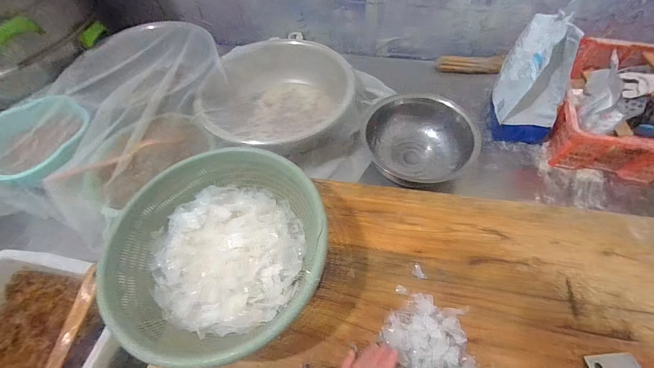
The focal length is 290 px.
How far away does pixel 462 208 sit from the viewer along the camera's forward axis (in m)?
0.565

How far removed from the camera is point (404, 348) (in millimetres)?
437

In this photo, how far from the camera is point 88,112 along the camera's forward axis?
71.3cm

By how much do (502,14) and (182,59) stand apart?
0.891m

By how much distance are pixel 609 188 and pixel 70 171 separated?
1.142m

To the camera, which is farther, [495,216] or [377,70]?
[377,70]

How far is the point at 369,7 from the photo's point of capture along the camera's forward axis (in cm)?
85.0

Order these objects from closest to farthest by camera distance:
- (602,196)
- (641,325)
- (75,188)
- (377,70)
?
(641,325)
(75,188)
(602,196)
(377,70)

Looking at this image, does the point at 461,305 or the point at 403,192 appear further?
the point at 403,192

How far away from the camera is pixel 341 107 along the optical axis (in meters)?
0.652

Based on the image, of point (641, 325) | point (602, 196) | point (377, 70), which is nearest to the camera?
point (641, 325)

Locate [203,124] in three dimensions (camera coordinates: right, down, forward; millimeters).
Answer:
(-286, -139, 666)

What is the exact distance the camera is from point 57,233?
66.8 cm

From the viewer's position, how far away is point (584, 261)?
1.639ft

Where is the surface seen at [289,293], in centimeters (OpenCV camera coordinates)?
(-5.9, 17.1, 45.0)

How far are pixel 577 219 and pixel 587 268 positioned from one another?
90 millimetres

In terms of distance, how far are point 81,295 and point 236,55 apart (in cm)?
63.4

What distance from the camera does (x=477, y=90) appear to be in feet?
2.806

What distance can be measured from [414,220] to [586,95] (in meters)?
0.486

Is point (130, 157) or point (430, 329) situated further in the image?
point (130, 157)

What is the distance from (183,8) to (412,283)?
1.093 metres

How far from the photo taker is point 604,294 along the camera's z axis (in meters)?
0.470

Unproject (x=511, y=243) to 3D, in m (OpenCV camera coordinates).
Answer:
(0.332, 0.107, 0.518)
